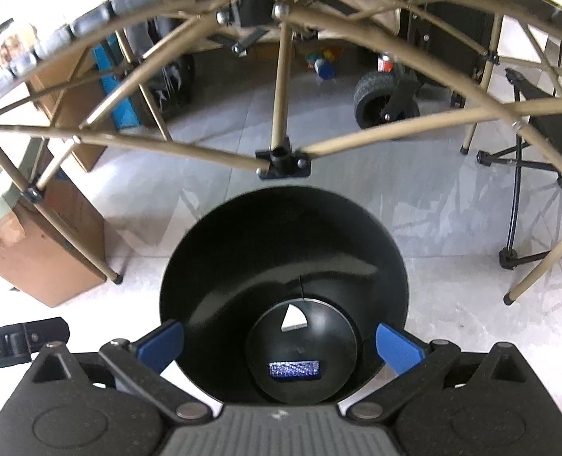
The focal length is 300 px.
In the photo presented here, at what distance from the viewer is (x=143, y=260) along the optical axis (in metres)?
0.619

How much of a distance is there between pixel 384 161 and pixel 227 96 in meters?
0.603

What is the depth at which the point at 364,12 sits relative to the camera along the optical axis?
0.452 metres

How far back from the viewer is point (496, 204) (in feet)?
1.892

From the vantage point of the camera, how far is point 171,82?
692 mm

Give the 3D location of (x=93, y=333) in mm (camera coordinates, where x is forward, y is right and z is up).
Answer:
(528, -412, -222)

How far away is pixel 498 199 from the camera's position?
0.585 metres

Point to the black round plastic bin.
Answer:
(280,285)

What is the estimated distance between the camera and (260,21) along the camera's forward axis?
0.156 metres

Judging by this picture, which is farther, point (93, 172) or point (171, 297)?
point (93, 172)

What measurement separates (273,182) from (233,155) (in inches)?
16.63

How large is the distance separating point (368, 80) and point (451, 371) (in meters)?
0.732

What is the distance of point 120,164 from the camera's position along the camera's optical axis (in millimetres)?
853

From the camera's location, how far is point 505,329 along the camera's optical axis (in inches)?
16.39

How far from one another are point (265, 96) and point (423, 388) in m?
1.006

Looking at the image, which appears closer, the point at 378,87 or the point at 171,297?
the point at 171,297

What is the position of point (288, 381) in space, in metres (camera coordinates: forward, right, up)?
(0.426, 0.012, -0.243)

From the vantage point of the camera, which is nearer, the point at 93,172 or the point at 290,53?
the point at 290,53
